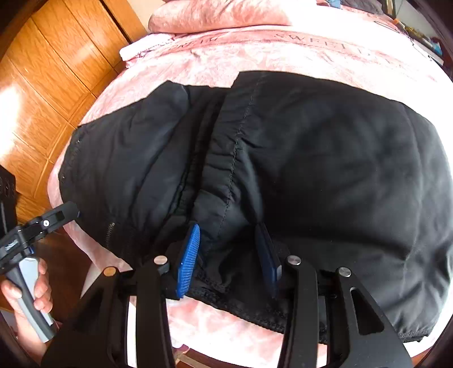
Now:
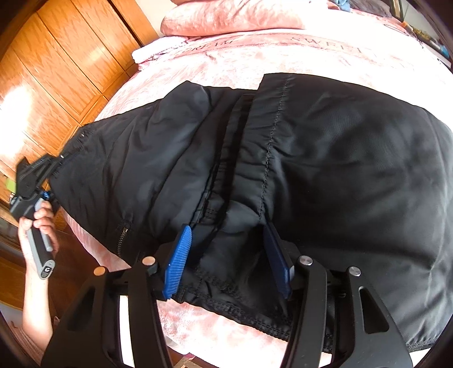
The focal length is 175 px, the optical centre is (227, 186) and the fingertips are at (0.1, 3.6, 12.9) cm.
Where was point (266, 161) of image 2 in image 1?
[234, 152]
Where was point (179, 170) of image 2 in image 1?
[158, 166]
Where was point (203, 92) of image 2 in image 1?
[184, 91]
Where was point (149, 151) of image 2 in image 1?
[132, 148]
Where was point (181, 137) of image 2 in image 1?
[162, 135]
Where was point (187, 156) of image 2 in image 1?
[166, 152]
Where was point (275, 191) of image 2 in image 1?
[242, 181]
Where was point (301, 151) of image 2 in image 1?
[269, 143]
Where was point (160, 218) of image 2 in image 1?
[141, 211]
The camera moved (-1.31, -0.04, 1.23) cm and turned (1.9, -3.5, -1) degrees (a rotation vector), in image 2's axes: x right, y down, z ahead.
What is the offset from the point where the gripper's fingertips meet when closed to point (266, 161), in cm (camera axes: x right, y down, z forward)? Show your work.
In image 1: (234, 152)
Lens distortion: small
Corrected for the turn = (234, 152) rotated by (-1.9, 3.5, 1) degrees = (245, 158)
Shift in x = 245 - 266 = -21 px
Pixels from centre = 245 - 227 = 18 px
Depth = (focal length * move right - pixels from centre * move ahead) / shift = (175 * (-1.31) - 18 * 1.23) / (-21) = (-229.25 - 22.14) / (-21) = -251.39 / (-21) = 12.0 cm
Right of the camera = (x - centre x) * depth / focal length = (266 - 227) * 12.0 / 175 = 2.7 cm
Down from the camera = (y - centre y) * depth / focal length = (161 - 186) * 12.0 / 175 = -1.7 cm
Offset = (right, down, depth) - fingertips = (2.7, -1.7, 12.0) - (0.1, 3.6, 12.9) = (2.6, -5.3, -0.9) cm
Would closing now pinch that exact spot? no
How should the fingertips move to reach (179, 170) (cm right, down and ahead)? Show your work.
In image 1: (158, 166)
Lens distortion: small
Corrected for the turn = (158, 166) rotated by (-1.9, 3.5, 1) degrees = (171, 171)
Shift in x = 171 - 179 = -8 px, too small to triangulate
Estimated depth ≈ 16.1 cm
Right of the camera ≈ -4.6 cm
Down from the camera ≈ -1.5 cm
Offset = (right, down, depth) - fingertips = (-4.6, -1.5, 16.1) - (0.1, 3.6, 12.9) = (-4.7, -5.1, 3.2) cm
Would closing now pinch that exact spot? no
